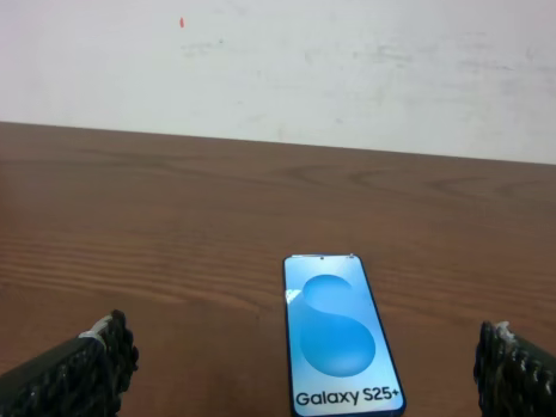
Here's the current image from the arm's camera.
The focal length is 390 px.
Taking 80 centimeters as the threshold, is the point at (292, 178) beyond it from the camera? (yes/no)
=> No.
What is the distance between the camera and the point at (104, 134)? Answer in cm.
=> 63.2 centimeters from the camera.
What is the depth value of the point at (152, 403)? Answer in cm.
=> Maybe 25.6 centimeters.
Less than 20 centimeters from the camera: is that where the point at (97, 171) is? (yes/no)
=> No.
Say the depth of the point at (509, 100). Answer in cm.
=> Approximately 54.0 centimeters.
